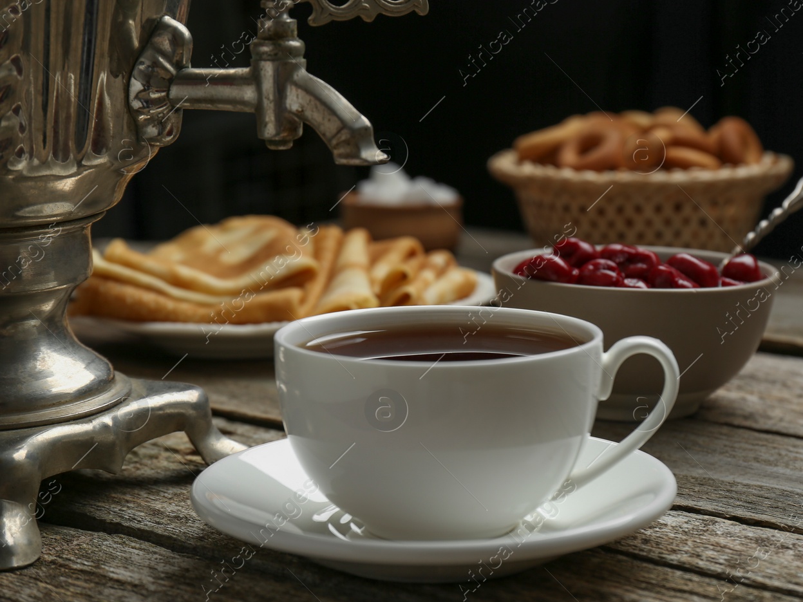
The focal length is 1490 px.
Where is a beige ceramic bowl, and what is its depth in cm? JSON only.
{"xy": [662, 316], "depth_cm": 61.0}
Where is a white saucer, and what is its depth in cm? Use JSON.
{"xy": [368, 556], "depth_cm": 45.3}
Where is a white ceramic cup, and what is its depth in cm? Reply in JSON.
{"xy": [451, 420], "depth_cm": 46.8}
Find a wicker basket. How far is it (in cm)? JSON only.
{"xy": [642, 201], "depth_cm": 87.3}
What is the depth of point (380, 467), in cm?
47.3
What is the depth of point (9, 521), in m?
0.49
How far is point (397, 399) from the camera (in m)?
0.47
